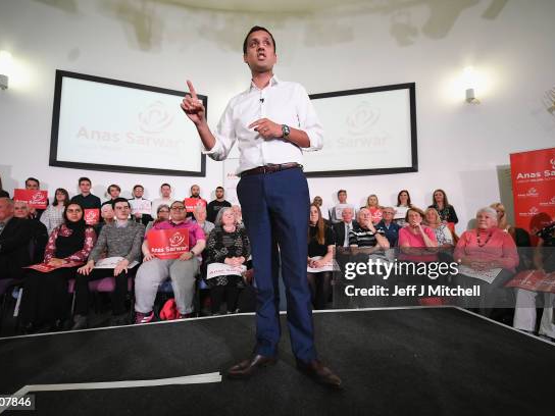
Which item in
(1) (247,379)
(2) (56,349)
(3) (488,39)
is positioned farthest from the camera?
(3) (488,39)

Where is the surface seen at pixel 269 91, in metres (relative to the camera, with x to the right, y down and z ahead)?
(-0.04, -0.58, 1.45)

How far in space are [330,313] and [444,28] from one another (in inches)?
229

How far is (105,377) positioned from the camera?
1346 millimetres

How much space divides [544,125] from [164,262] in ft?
19.8

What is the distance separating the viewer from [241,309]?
2889 mm

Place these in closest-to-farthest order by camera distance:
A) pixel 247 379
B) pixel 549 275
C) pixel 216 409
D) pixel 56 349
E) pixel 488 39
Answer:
1. pixel 216 409
2. pixel 247 379
3. pixel 56 349
4. pixel 549 275
5. pixel 488 39

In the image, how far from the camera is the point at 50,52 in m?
4.96

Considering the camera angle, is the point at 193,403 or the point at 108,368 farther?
the point at 108,368

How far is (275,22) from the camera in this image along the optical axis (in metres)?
6.04

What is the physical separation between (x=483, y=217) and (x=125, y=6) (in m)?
6.81

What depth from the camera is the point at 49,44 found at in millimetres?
4970

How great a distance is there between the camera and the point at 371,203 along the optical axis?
17.3 feet

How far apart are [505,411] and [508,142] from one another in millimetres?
5260

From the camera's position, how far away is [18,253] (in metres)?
2.76

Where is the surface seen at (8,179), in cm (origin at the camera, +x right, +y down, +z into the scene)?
(-432, -45, 465)

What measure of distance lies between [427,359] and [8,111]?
6.50 metres

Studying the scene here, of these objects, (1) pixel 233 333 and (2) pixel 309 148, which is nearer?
(2) pixel 309 148

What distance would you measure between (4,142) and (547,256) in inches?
284

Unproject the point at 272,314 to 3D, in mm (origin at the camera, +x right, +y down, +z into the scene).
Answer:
(-22, 501, 1366)

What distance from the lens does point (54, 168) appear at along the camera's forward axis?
485cm

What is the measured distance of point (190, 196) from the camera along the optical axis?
5.53m

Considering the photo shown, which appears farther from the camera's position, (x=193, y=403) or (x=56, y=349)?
(x=56, y=349)
